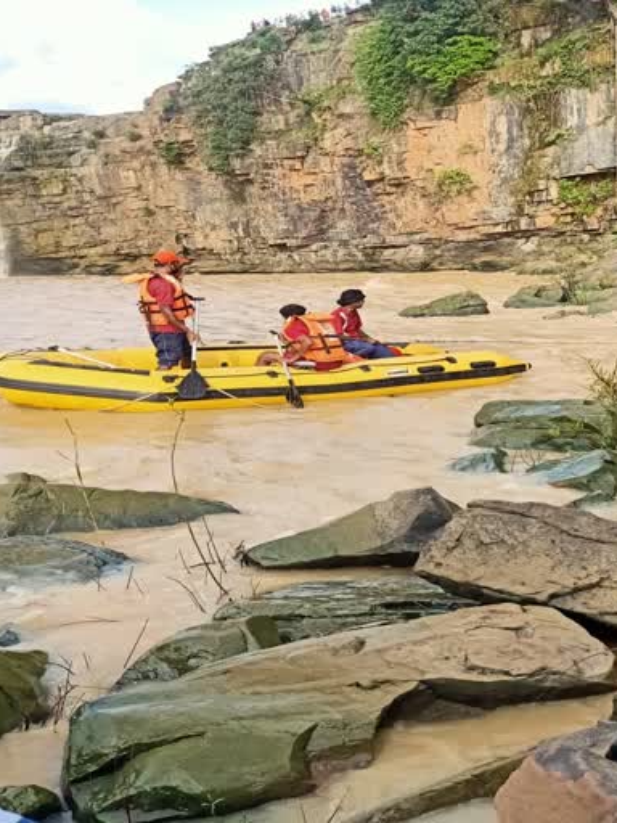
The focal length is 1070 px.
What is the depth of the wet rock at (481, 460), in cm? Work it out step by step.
Edge pixels: (449, 464), (506, 464)
Physical span ≈ 37.3 cm
Span in pixels = 506 - 449 = 57 px
Distance = focal length * physical span / span in pixels = 1070 * 37.3 / 57 = 700.2 cm
